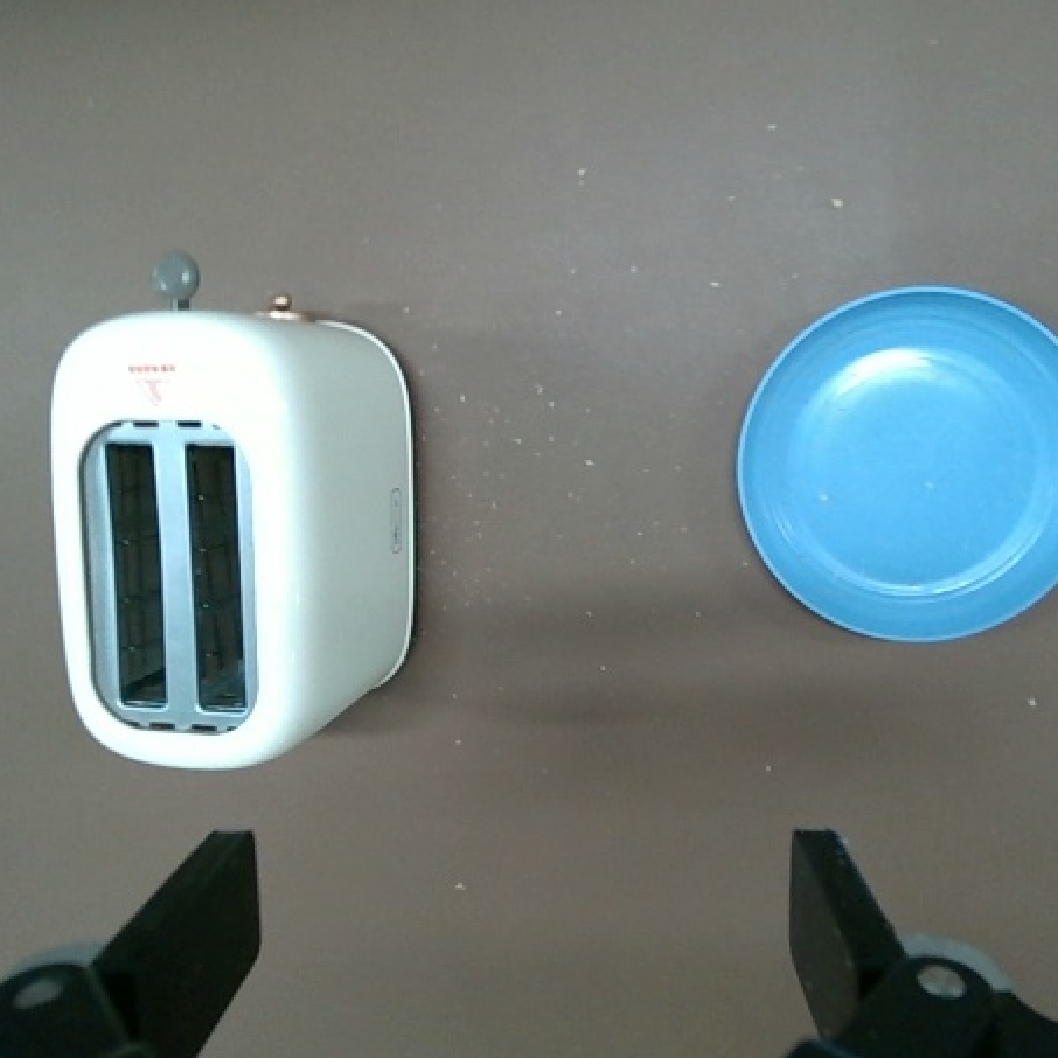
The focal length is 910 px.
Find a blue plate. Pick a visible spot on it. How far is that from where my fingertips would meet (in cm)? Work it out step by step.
Where the fingertips would meet: at (528, 849), depth ~ 16.4 cm
Blue plate: at (921, 451), depth ~ 51.7 cm
Forward = object depth - fingertip depth = 51.7 - 16.4 = 35.3 cm
Right of the fingertips ~ 20.3 cm
Down from the fingertips ~ -9.4 cm
Total distance = sqrt(forward**2 + right**2 + down**2) = sqrt(35.3**2 + 20.3**2 + (-9.4)**2) = 41.8 cm
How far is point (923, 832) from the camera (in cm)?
55.2
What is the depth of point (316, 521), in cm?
43.1
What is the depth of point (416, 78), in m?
0.539
